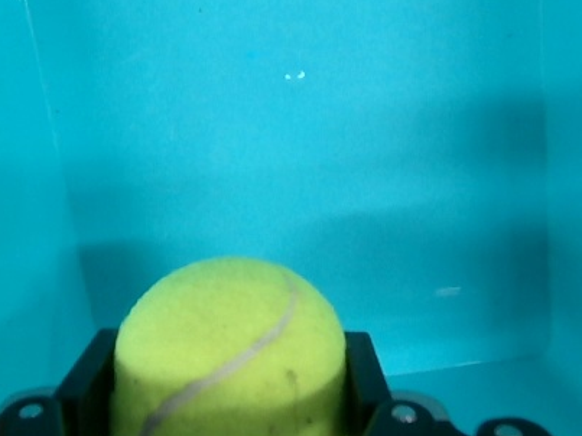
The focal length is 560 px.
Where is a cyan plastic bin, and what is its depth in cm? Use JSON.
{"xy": [400, 52], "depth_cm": 24.7}
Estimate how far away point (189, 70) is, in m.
0.247
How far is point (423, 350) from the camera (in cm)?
27.6
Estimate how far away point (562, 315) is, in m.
0.251
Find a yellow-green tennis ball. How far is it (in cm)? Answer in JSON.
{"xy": [230, 397], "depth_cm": 11.8}
